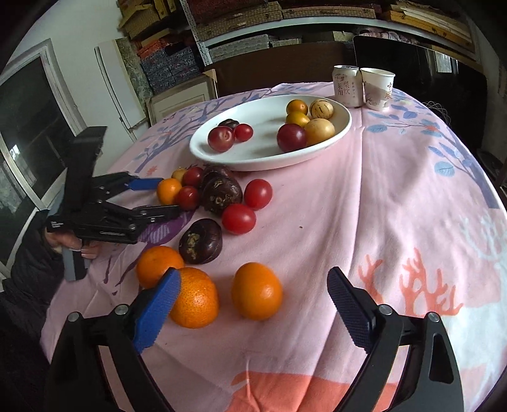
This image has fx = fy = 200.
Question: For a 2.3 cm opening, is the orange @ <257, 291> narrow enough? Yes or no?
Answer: no

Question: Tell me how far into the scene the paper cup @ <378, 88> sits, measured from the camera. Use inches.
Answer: ~10.1 in

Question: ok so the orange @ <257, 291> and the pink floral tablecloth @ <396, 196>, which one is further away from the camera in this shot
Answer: the pink floral tablecloth

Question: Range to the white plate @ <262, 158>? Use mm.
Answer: ~197 mm

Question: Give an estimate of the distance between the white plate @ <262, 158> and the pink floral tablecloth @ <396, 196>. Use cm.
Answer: ~14.5 cm

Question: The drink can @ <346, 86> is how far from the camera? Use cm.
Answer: ~29.5 cm

